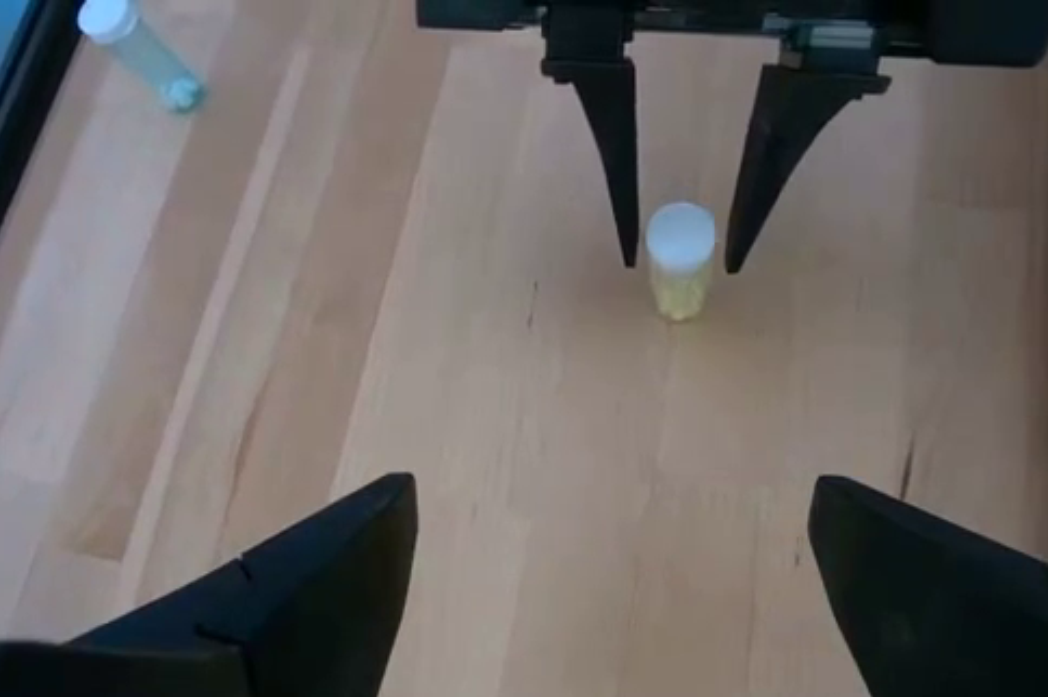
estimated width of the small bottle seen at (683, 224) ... 2.1 cm
